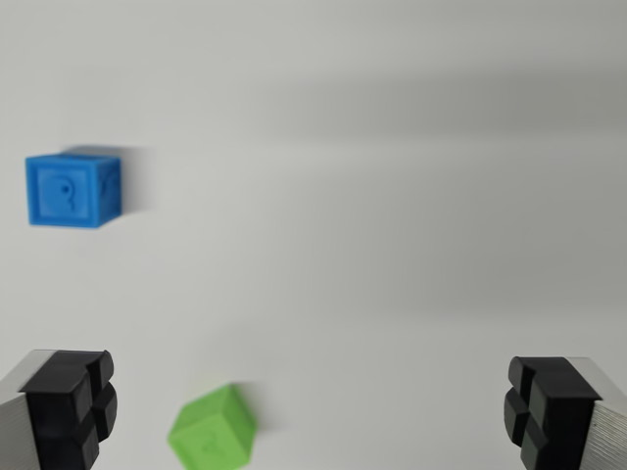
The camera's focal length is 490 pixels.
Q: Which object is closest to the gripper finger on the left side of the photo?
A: The green block is the object closest to the left gripper finger.
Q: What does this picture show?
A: It shows a blue block and a green block on a plain pale grey surface, seen from above between two black-tipped gripper fingers.
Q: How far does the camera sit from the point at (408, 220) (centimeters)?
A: Around 44.4cm
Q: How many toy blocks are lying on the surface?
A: There are two toy blocks on the surface.
